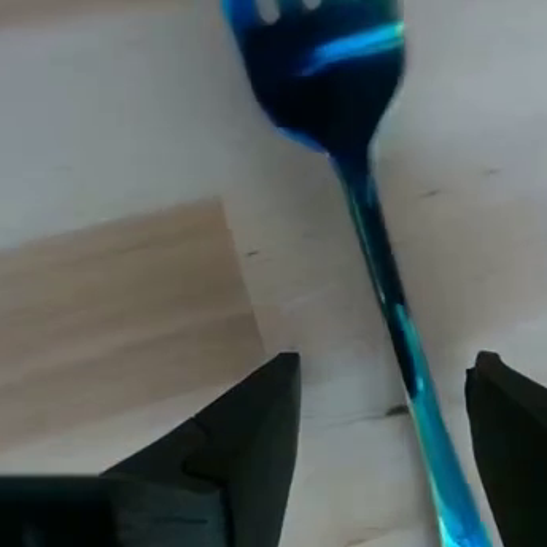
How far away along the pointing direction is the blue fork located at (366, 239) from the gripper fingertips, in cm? About 0.5 cm.
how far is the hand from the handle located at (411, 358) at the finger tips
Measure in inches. About 0.3 in.
